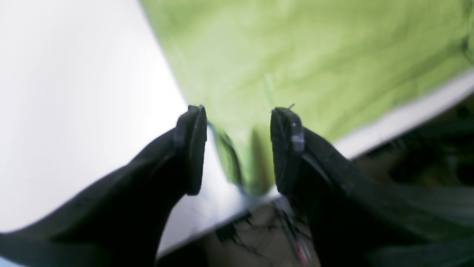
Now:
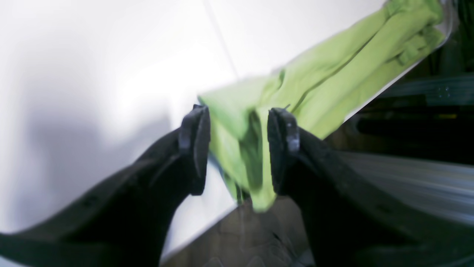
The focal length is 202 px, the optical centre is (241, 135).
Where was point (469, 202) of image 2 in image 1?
out of view
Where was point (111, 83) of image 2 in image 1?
[126, 76]
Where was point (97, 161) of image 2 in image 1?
[102, 139]
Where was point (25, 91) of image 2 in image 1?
[64, 78]
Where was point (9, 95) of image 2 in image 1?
[53, 81]
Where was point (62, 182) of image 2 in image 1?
[71, 153]
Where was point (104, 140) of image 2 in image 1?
[111, 122]
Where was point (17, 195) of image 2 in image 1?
[38, 158]
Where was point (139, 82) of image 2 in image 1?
[148, 76]
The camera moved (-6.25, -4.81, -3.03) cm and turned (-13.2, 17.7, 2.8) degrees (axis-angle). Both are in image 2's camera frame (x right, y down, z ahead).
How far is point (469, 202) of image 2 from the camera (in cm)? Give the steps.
In image 1: out of view, so can't triangulate
Depth by eye ≈ 26.5 cm
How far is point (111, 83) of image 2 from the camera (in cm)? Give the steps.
In image 1: (126, 76)
Lens distortion: small
With the camera's turn undone = (126, 76) rotated by (13.2, -17.7, -2.8) degrees = (-8, 2)
Shift in x = -8 - 111 = -119 px
Pixels from centre = -8 - 241 = -249 px
Depth = (focal length · move right - pixels from centre · move ahead) / shift = (202 · (-6.25) - (-249) · (-3.03)) / (-119) = (-1262.5 - 754.47) / (-119) = -2016.97 / (-119) = 16.9 cm
